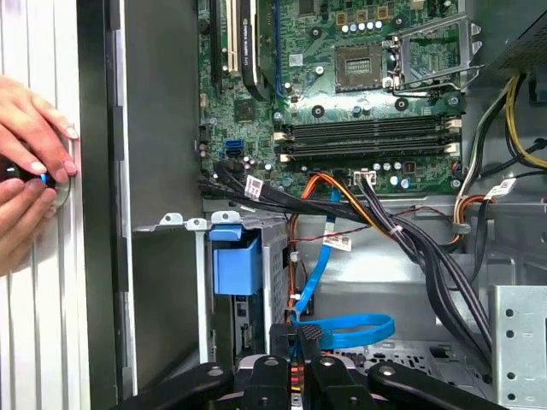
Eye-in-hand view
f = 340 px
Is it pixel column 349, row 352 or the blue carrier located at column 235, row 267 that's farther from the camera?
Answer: Pixel column 349, row 352
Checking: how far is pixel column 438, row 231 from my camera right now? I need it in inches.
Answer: 12.2in
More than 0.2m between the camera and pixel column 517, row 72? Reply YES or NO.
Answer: YES
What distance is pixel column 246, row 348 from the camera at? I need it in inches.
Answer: 7.8in
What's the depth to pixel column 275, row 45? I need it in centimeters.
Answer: 31.3cm
